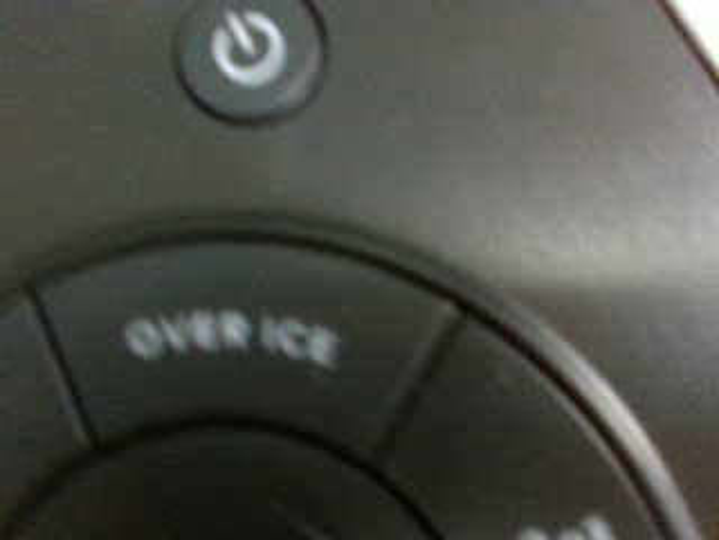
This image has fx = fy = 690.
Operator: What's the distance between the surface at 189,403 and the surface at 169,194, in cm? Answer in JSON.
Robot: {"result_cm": 1.6}
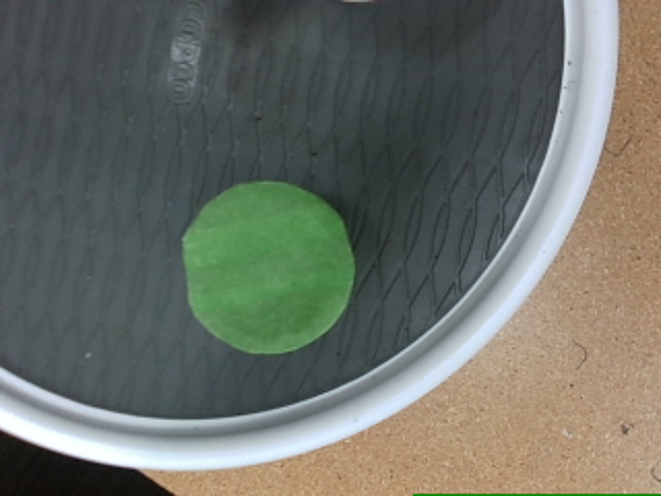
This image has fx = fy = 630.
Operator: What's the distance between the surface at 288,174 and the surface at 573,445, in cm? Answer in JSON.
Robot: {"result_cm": 29.5}
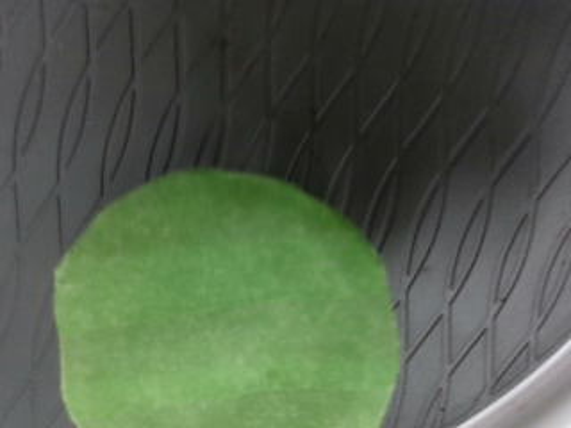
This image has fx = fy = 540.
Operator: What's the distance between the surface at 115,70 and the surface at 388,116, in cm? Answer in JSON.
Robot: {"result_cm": 5.9}
